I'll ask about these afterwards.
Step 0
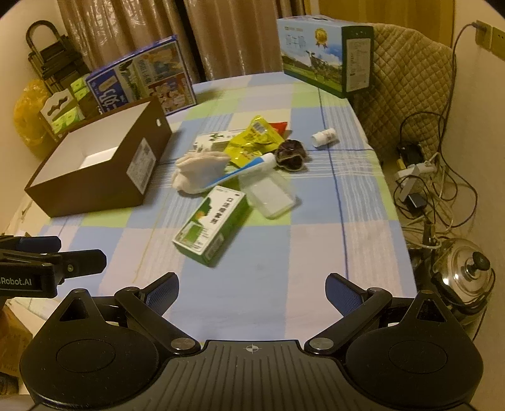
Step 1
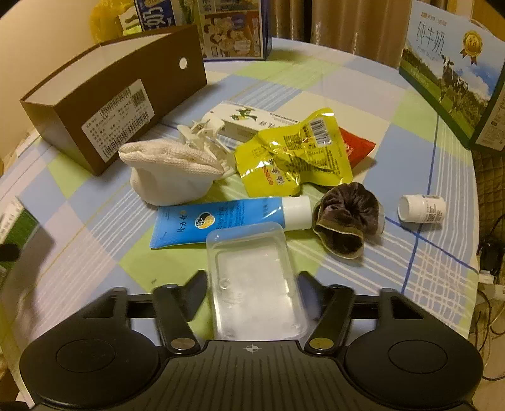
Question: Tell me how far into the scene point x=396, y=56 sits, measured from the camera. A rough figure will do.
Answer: 0.88 metres

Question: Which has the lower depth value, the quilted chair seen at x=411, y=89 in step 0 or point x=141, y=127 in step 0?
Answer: point x=141, y=127 in step 0

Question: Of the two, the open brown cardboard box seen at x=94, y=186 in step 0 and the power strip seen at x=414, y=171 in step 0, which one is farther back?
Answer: the power strip

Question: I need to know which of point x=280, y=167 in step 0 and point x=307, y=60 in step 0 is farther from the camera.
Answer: point x=307, y=60 in step 0

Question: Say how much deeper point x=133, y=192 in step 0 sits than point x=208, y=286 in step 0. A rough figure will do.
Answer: 0.10 metres

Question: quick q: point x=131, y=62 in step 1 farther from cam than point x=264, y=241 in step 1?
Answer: yes

